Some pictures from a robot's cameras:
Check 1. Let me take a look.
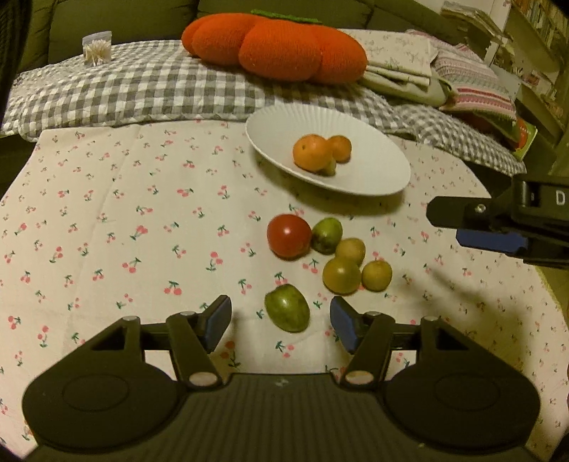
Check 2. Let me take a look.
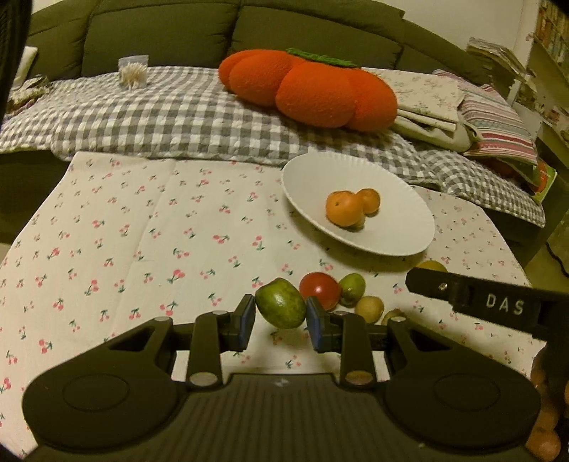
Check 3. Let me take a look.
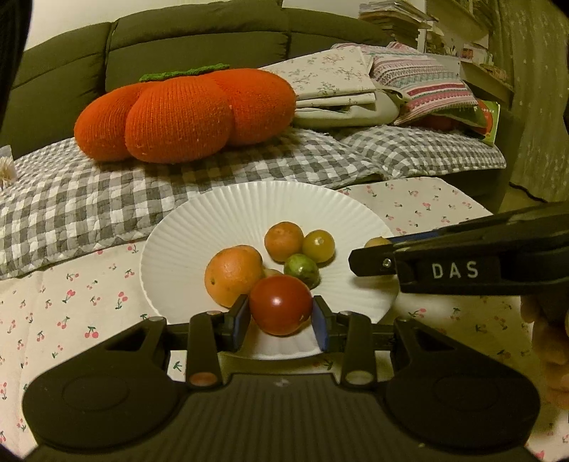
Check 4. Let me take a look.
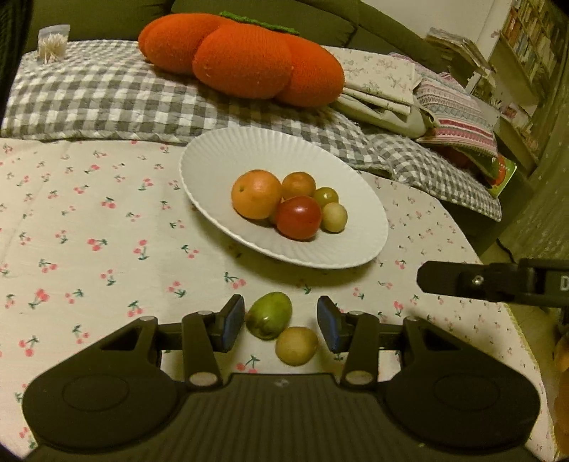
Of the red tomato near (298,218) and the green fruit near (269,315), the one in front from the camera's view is the green fruit.
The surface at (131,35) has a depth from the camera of 19.6 in.
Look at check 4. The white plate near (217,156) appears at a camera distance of 10.1 in.
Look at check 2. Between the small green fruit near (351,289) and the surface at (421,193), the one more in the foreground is the small green fruit near (351,289).
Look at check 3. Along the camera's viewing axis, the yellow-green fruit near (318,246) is 8.6 in out.
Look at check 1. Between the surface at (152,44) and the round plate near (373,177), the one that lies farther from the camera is the surface at (152,44).
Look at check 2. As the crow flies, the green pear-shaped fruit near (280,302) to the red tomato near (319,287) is 3.2 in.
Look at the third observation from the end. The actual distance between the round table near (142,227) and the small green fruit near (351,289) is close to 9.1 in.
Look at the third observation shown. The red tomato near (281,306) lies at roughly 5.3 in from the camera.
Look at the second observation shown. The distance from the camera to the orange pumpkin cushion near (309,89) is 13.9 in.
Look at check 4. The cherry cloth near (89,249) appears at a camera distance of 6.5 in.
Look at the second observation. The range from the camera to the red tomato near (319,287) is 8.8 in.
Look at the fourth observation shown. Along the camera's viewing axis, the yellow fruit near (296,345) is 6.1 in out.
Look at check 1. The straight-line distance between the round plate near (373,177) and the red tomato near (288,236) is 6.4 in.
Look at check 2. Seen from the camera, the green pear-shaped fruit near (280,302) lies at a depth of 5.8 in.
